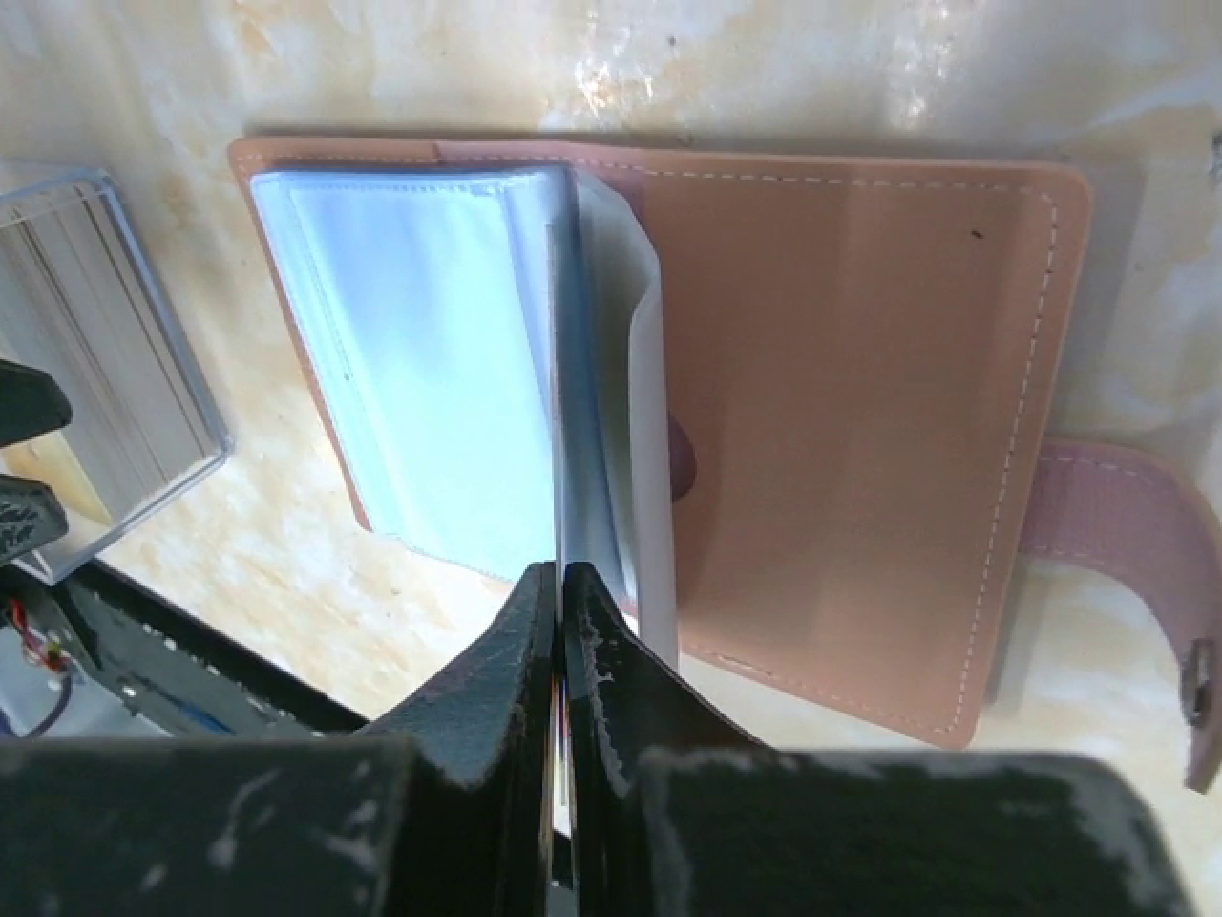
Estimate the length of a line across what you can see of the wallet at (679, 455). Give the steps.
True size ≈ 17.0 cm
Edge pixels: (333, 440), (1183, 479)
Size in pixels = √((1183 - 333)² + (479 - 440)²) = 851 px
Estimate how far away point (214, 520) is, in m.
0.301
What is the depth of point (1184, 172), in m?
0.093
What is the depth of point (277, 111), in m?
0.166
